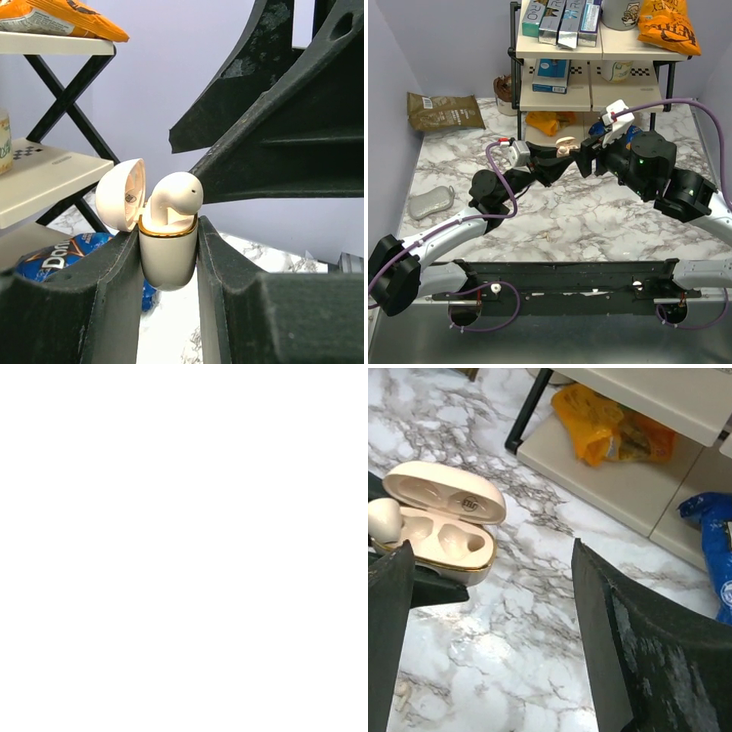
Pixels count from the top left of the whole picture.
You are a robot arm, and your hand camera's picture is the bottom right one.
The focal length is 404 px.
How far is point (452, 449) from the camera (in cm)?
65.2
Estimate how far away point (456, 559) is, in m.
0.166
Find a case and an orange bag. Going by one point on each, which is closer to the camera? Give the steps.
Case: at (446, 535), depth ≈ 17.1 cm
Orange bag: at (608, 427), depth ≈ 53.8 cm
Compare the depths: 17.1 < 53.8
Answer: case
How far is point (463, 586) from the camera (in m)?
0.176
